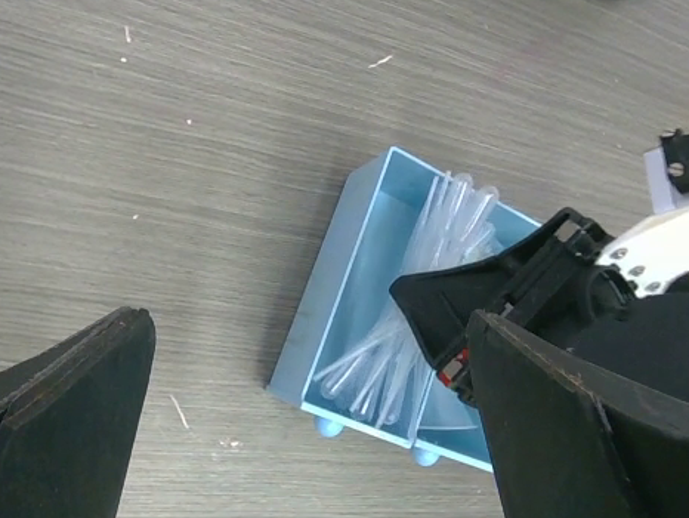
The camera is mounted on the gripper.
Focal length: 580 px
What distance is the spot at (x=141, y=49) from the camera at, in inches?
14.5 inches
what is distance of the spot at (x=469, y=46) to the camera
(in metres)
0.482 metres
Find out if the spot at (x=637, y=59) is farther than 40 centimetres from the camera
Yes
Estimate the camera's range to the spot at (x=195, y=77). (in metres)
0.381 metres
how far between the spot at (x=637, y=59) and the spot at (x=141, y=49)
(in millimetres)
467 millimetres
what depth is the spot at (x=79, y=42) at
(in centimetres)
35.1 centimetres
